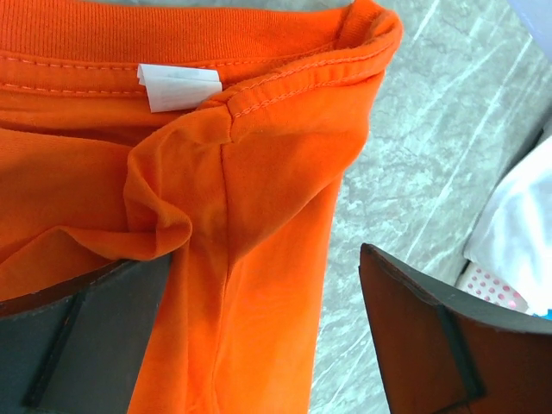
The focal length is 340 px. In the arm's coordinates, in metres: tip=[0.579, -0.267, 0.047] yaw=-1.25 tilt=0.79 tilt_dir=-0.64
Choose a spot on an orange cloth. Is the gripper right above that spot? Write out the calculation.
Orange cloth: pixel (227, 185)
Where the gripper would land: (246, 238)
Error right in the picture ≈ -0.006 m
Error up in the picture ≈ 0.027 m
Picture right, in the arm's axes = (cos(yaw), sin(yaw)) = (cos(-1.25), sin(-1.25)) = (0.315, -0.949)
Picture up, in the arm's axes = (-sin(yaw), cos(yaw)) = (0.949, 0.315)
Move = error right * picture right + error up * picture up = -0.006 * (0.315, -0.949) + 0.027 * (0.949, 0.315) = (0.024, 0.014) m
Target = tip + move = (0.579, -0.267) + (0.024, 0.014) = (0.603, -0.253) m
Distance to move = sqrt(0.024^2 + 0.014^2) = 0.028 m
Lined up (within 0.02 m)? 0.028 >= 0.02, so no
